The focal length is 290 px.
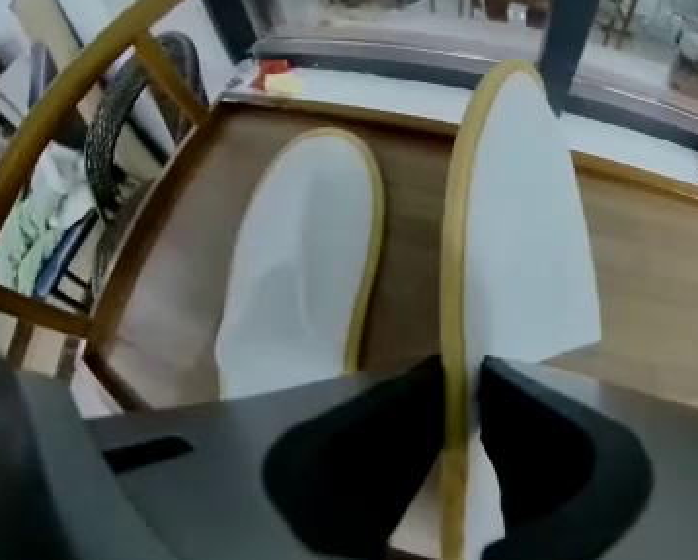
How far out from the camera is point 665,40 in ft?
0.93

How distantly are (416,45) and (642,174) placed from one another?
2.460 feet

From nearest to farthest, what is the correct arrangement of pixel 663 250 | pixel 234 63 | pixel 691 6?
1. pixel 663 250
2. pixel 691 6
3. pixel 234 63

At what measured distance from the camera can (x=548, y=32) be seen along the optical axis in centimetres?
32.6

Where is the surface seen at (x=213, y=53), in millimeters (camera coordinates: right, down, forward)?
(-459, -625, 750)

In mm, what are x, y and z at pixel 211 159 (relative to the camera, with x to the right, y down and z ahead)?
(-139, -109, 281)

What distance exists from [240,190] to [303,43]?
80.2cm

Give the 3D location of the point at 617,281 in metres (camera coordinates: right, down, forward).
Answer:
(0.164, 0.010, 0.136)

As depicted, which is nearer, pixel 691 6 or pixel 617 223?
pixel 617 223

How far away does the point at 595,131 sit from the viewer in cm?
43.8

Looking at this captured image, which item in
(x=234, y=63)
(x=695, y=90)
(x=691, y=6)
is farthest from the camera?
(x=234, y=63)

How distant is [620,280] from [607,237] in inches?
1.24

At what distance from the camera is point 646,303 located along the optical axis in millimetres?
125

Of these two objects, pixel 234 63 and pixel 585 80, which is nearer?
pixel 585 80

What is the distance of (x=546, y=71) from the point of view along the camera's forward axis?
1.268ft

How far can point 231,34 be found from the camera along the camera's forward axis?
74.4 centimetres

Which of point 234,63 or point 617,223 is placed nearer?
point 617,223

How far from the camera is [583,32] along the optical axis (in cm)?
27.9

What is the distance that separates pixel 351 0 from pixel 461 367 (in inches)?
41.66

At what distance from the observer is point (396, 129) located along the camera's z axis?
8.22 inches

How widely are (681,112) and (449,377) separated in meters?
0.89

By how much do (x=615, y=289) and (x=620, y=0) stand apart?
2.587ft

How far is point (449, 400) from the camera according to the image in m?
0.10
